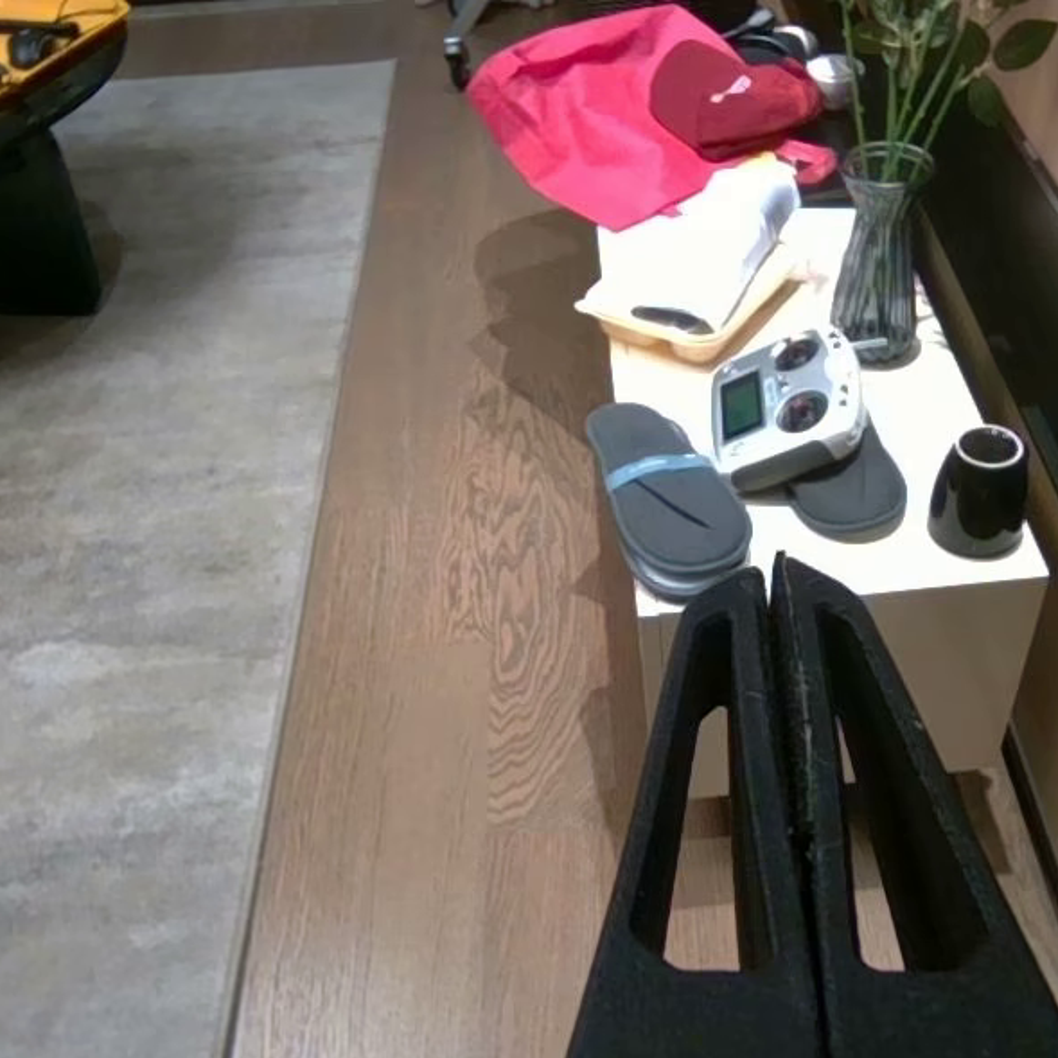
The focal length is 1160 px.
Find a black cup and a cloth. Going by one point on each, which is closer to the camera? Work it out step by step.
Black cup: pixel (981, 478), depth: about 105.2 cm
Cloth: pixel (557, 92), depth: about 162.3 cm
Depths: 105.2 < 162.3
Closer to the camera: black cup
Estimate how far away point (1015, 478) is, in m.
1.054
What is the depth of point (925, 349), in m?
1.331
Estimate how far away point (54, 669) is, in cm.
156.7
